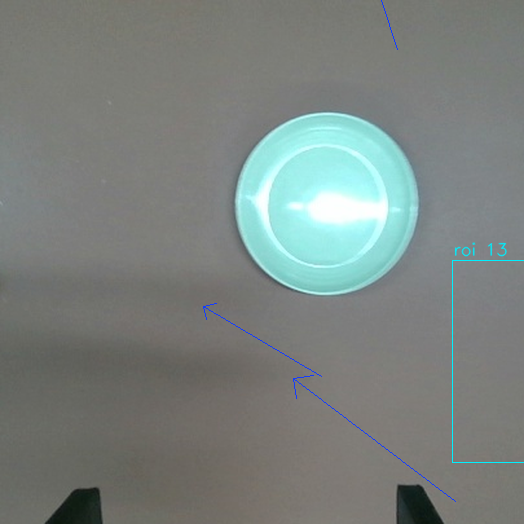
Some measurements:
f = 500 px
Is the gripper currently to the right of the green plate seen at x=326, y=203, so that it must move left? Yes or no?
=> No.
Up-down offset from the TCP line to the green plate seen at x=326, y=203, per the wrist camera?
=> Up 13.5 cm.
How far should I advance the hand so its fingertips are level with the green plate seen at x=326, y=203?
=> About 42.4 cm.
